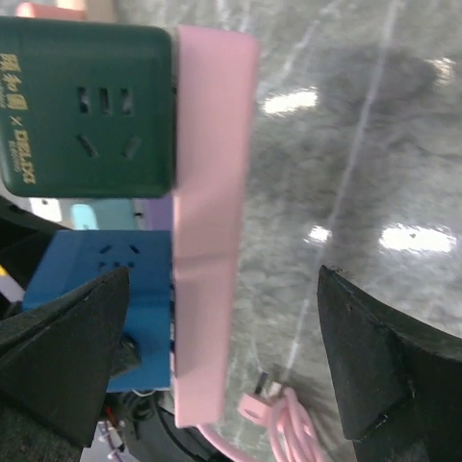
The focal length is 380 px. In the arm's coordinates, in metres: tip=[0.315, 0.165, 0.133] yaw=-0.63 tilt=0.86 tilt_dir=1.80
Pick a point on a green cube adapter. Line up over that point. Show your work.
Green cube adapter: pixel (78, 106)
Spot straight below the gripper: (228, 272)
Offset right in the picture ≈ -0.021 m
Offset up in the picture ≈ 0.065 m
Picture right, in the arm's axes = (cos(yaw), sin(yaw)) = (cos(-0.63), sin(-0.63)) = (0.808, -0.589)
Picture up, in the arm's axes = (-sin(yaw), cos(yaw)) = (0.589, 0.808)
Move = offset right * picture right + offset up * picture up = -0.021 * (0.808, -0.589) + 0.065 * (0.589, 0.808) = (0.021, 0.065) m
New position = tip + move = (0.315, 0.165) + (0.021, 0.065) = (0.336, 0.230) m
Length of the move = sqrt(0.021^2 + 0.065^2) = 0.068 m
Lined up to begin with (within 0.02 m)? 0.068 >= 0.02, so no
